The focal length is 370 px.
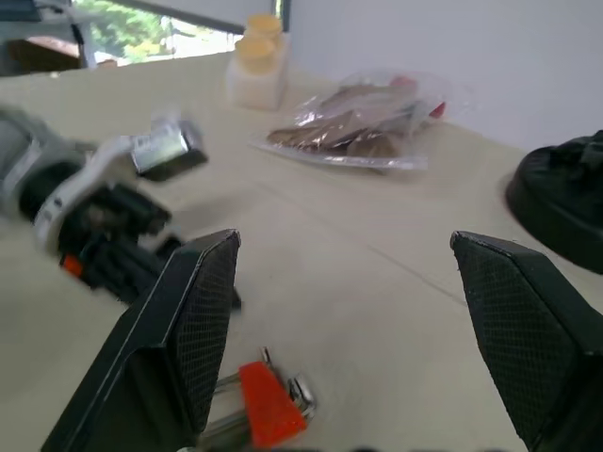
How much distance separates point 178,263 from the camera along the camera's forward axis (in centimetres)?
7.4

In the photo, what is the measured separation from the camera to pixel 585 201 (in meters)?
0.343

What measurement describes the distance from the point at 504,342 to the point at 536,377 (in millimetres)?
10

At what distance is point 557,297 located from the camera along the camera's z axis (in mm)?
65

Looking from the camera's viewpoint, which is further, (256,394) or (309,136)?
(309,136)

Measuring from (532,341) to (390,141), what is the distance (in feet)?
1.377

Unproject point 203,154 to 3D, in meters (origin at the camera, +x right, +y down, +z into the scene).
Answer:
(-0.057, -0.043, 0.226)

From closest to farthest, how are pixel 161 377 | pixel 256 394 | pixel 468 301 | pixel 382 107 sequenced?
pixel 161 377 → pixel 468 301 → pixel 256 394 → pixel 382 107

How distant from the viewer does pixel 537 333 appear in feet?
0.214

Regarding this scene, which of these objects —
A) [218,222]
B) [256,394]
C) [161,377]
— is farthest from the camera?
[218,222]

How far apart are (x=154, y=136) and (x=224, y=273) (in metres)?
0.158

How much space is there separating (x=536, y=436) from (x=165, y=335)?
0.068 meters

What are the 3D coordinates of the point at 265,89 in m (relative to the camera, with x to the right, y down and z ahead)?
(-0.047, -0.202, 0.551)

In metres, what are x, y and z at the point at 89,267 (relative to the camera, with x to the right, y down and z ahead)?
(-0.118, 0.024, 0.210)

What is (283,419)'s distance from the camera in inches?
7.81

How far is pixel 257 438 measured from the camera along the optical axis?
0.619 ft

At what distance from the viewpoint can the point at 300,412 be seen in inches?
7.99

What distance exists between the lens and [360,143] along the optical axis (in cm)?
42.2

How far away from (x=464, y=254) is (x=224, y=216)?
27.7 cm

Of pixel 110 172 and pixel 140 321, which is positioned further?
pixel 110 172

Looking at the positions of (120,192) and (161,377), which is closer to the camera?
(161,377)

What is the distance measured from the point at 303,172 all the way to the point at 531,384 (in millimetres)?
383

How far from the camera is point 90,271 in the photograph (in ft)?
0.689
